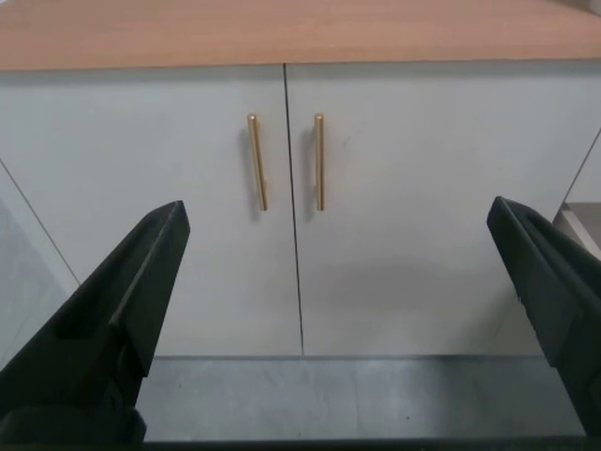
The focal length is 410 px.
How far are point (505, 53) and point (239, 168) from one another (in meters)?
0.366

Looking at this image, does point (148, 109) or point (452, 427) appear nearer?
point (148, 109)

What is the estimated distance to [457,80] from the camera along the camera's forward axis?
1.603 feet

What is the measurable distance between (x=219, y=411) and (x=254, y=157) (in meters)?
0.735

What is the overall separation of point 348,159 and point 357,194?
0.068m

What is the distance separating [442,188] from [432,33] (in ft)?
0.714

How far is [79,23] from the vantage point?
0.567 metres

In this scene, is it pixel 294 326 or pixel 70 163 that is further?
pixel 294 326

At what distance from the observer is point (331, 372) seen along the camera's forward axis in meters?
1.066

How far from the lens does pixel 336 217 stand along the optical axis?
653 mm

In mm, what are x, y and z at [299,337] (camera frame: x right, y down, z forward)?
(0, 253, 916)

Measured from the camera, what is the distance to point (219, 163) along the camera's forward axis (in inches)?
22.96

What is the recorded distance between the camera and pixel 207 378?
107.0 centimetres

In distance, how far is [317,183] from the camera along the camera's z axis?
1.901 ft

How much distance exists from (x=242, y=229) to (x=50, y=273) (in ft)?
1.251

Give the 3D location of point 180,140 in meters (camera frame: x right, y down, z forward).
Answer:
(-0.161, -0.115, 0.557)

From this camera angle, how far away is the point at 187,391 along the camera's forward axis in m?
1.046

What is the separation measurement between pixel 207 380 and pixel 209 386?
0.062 ft

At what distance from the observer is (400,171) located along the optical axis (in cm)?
58.7

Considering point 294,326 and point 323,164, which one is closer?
point 323,164

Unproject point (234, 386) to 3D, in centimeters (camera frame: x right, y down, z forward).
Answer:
(-16.9, 41.8, 105.3)
